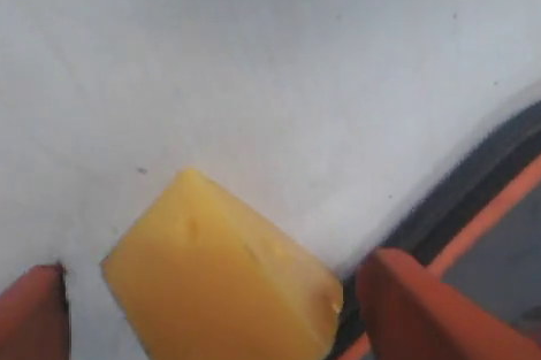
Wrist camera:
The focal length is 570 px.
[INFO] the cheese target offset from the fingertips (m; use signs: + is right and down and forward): (0.00, -0.01, -0.01)
